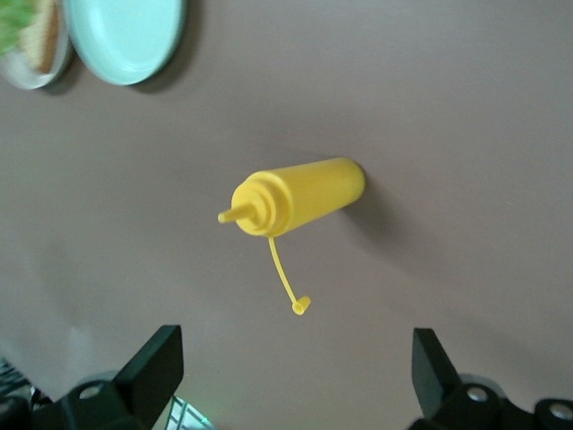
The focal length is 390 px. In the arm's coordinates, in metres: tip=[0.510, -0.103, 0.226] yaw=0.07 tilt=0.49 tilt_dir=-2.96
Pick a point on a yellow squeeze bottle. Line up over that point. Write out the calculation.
Yellow squeeze bottle: at (278, 200)
Where the gripper would land: (427, 220)
Gap right in the picture ≈ -0.067 m
Gap up in the picture ≈ 0.039 m
Picture right, in the arm's axes = (cos(yaw), sin(yaw)) = (cos(0.07), sin(0.07)) = (0.998, 0.070)
Picture up, in the arm's axes = (-sin(yaw), cos(yaw)) = (-0.070, 0.998)
Move = gap right × picture right + gap up × picture up = -0.067 × (0.998, 0.070) + 0.039 × (-0.070, 0.998) = (-0.070, 0.034) m
Goal = tip + move = (0.510, -0.103) + (-0.070, 0.034) = (0.440, -0.069) m
Distance to move = √((-0.070)² + 0.034²) = 0.078 m
Lined up before moving (within 0.02 m)? 0.078 ≥ 0.02, so no
